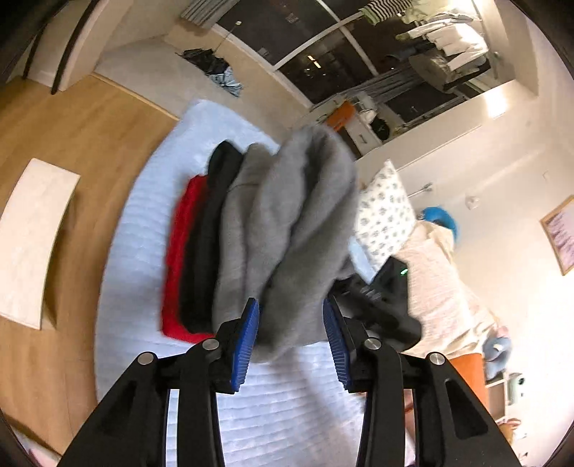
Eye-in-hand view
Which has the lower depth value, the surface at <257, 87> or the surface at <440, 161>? surface at <440, 161>
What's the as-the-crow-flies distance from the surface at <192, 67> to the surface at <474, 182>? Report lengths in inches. 103.5
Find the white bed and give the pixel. <136, 252>
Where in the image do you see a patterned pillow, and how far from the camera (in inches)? <384, 216>, 38.4 inches
